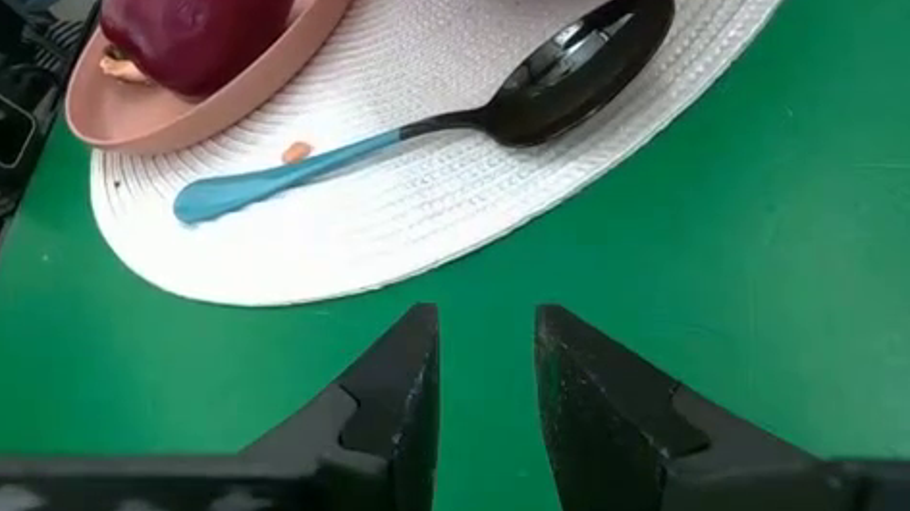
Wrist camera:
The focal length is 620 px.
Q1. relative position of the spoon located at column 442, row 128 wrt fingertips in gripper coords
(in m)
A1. left by 0.004 m, up by 0.010 m and forward by 0.121 m

